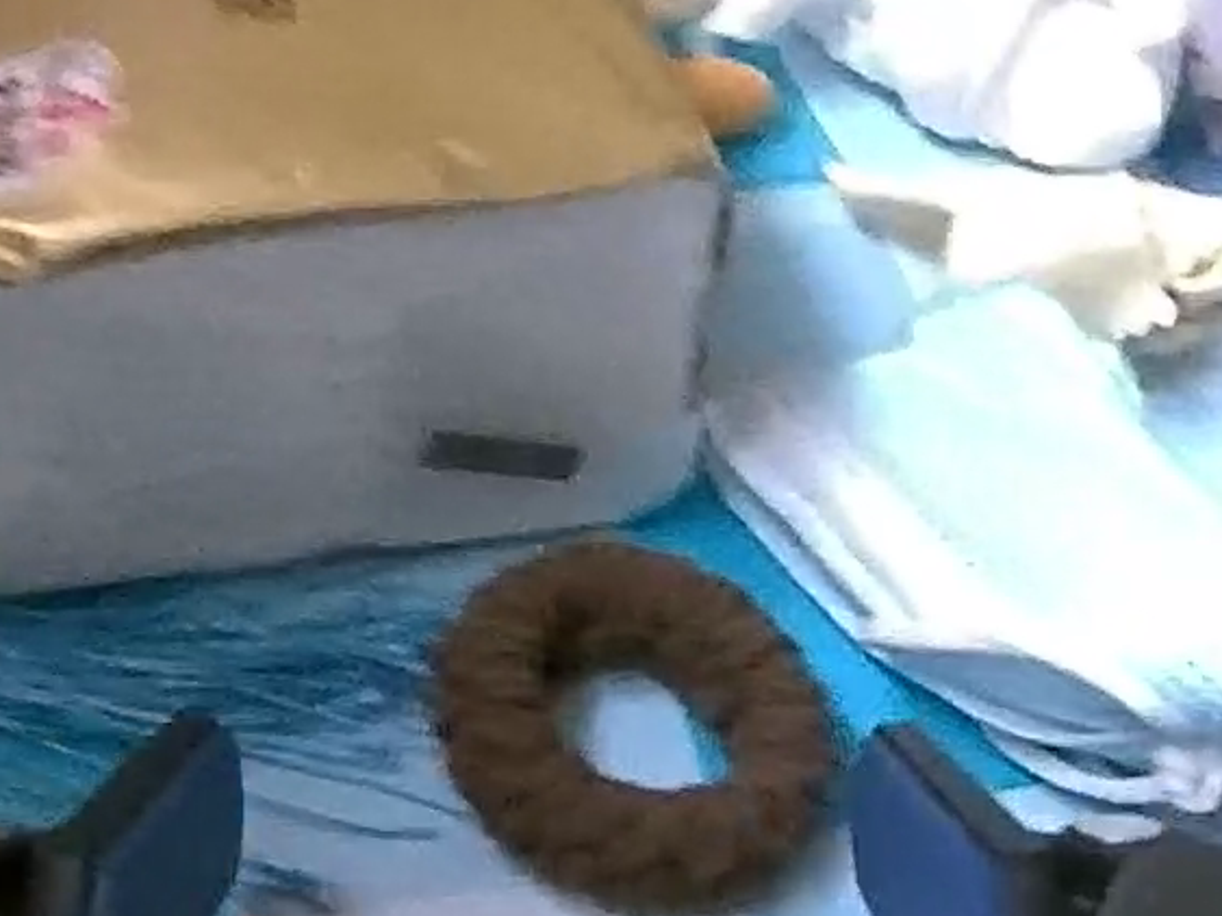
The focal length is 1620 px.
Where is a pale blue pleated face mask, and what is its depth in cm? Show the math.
Pixel: (975, 493)
Edge pixels: (932, 688), (1166, 453)
Size in pixels = √((1166 − 932)² + (688 − 453)²) = 332 px
Physical size ≈ 3.8 cm
Distance = focal length × physical size / size in pixels = 1620 × 3.8 / 332 = 18.5 cm
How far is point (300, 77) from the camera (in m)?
0.176
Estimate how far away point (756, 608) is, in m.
0.187
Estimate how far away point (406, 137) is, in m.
0.170
